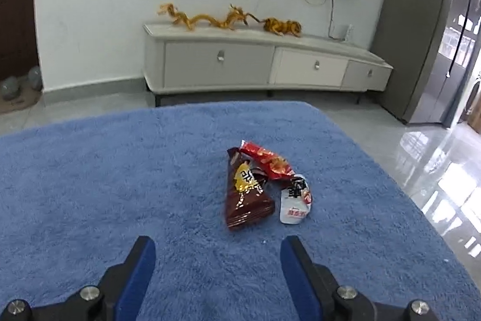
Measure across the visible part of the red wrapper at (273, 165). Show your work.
Actual size ~ 6.2 cm
Edge pixels: (249, 142), (288, 179)
Apparent size = sqrt((288 - 249)**2 + (179 - 142)**2) = 54 px
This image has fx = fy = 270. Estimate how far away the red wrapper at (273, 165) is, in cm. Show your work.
Distance = focal length * actual size / apparent size = 270 * 6.2 / 54 = 31.0 cm
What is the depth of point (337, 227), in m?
0.263
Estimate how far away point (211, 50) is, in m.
1.164
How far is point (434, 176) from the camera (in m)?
1.267
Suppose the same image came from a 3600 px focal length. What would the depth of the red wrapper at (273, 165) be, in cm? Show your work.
Distance = focal length * actual size / apparent size = 3600 * 6.2 / 54 = 413.3 cm
